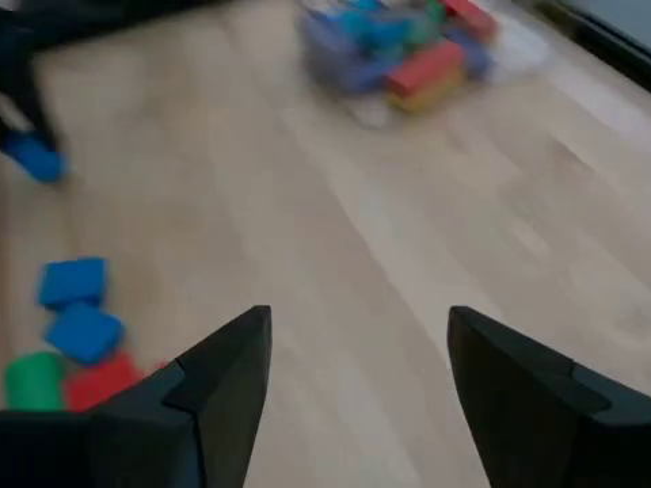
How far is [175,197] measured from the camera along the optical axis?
0.339m

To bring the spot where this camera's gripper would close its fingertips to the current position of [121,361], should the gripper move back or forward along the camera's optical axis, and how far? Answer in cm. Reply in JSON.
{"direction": "forward", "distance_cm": 13.4}

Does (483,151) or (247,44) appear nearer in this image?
(483,151)

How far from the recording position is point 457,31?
0.405m

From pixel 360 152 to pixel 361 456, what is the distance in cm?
22.6

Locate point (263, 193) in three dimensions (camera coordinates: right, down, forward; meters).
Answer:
(-0.047, -0.039, 0.337)

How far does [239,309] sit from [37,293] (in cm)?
14.3

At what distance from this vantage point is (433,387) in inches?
9.81

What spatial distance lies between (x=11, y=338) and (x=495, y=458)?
303mm

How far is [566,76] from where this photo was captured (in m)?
0.404

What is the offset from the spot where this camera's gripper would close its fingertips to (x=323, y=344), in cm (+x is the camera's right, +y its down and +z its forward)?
(-1.1, 4.2, 15.7)

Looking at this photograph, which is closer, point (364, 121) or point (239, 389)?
point (239, 389)

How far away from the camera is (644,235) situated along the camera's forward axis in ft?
0.990

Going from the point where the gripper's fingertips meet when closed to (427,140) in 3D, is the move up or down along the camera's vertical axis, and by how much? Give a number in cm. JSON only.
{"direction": "up", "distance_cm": 10.5}

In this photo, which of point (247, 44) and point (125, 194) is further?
point (247, 44)

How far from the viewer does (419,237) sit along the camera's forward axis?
1.010 feet

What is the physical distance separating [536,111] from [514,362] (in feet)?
1.194

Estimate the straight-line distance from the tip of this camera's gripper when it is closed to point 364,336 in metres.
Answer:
0.164

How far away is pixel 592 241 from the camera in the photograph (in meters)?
0.301

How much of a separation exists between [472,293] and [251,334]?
225 mm

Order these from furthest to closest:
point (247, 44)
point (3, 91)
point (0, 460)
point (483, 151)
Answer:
1. point (247, 44)
2. point (483, 151)
3. point (3, 91)
4. point (0, 460)

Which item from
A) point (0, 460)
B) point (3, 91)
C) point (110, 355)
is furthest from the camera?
point (3, 91)

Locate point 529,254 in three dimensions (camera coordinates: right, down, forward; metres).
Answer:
(0.138, 0.007, 0.297)

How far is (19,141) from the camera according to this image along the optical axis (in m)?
0.324

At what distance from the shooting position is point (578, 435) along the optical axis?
6.0cm

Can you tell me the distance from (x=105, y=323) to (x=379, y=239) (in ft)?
0.601

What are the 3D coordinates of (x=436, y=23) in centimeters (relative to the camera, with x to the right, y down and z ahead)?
(9.9, -19.9, 39.5)
